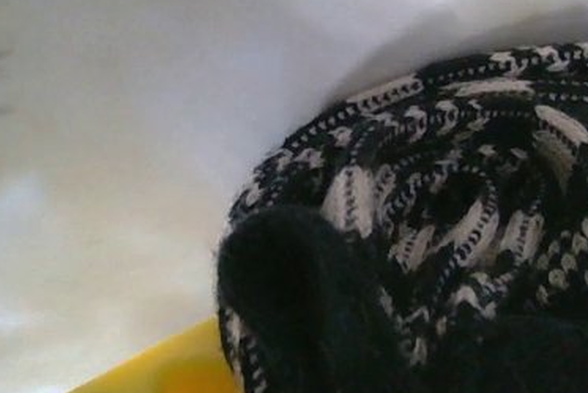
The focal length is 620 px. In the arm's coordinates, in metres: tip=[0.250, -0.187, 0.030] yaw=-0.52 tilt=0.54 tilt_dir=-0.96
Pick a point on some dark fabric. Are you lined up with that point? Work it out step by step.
Dark fabric: pixel (462, 264)
Going straight down, the gripper lands at: (301, 250)
Error right in the image ~ 0.012 m
Error up in the image ~ 0.019 m, ignoring height (the point only appears below the landing spot because of the viewpoint)
Image right, in the arm's axes = (cos(yaw), sin(yaw)) = (cos(-0.52), sin(-0.52)) = (0.868, -0.497)
Image up, in the arm's axes = (-sin(yaw), cos(yaw)) = (0.497, 0.868)
Move = error right * image right + error up * image up = 0.012 * (0.868, -0.497) + 0.019 * (0.497, 0.868) = (0.020, 0.011) m
Goal = tip + move = (0.250, -0.187) + (0.020, 0.011) = (0.270, -0.176) m
Distance to move = sqrt(0.020**2 + 0.011**2) = 0.023 m
Lined up (within 0.02 m)? 0.023 >= 0.02, so no
